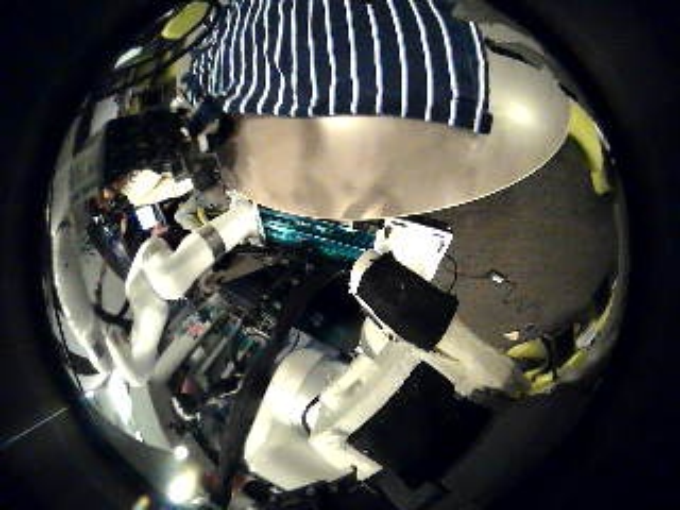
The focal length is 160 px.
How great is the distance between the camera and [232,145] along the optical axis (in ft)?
0.835

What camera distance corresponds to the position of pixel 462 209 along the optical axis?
29.85 inches

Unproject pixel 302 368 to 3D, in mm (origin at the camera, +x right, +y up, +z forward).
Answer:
(-33, -123, 141)

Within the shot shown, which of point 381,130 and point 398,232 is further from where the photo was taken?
point 398,232

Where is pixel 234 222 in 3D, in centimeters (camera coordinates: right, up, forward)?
(-26.6, 7.7, 38.2)

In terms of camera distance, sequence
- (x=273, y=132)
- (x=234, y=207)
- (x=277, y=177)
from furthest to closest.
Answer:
(x=234, y=207) → (x=277, y=177) → (x=273, y=132)

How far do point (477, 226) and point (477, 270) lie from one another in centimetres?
36.6

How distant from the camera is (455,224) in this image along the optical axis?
824 millimetres

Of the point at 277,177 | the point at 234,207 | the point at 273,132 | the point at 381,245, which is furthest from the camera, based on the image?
the point at 234,207

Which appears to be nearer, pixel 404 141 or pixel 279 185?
pixel 404 141

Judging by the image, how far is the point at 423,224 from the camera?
268 millimetres

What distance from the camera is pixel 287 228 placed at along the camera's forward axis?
0.423 meters

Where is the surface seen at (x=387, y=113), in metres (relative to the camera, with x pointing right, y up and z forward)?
(0.061, 0.155, 0.140)

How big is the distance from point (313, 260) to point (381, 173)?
0.923 feet

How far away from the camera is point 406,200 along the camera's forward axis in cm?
20.2

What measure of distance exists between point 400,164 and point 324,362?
25.3 cm

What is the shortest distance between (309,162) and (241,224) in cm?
28.2

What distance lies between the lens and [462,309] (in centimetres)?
114.0

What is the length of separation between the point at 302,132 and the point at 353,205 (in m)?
0.134

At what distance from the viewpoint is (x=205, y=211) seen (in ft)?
3.980

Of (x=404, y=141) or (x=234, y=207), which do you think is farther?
(x=234, y=207)

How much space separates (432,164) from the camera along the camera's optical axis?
0.161 meters

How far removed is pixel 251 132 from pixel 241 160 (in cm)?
6.8
